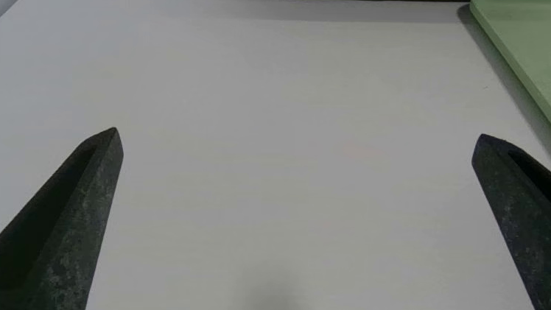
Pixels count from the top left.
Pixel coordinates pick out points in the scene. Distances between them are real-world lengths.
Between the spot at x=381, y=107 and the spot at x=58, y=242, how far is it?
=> 0.271 m
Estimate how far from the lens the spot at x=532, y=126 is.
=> 0.314 m
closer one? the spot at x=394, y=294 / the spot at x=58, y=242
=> the spot at x=58, y=242
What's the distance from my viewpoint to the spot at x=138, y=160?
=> 0.277 m
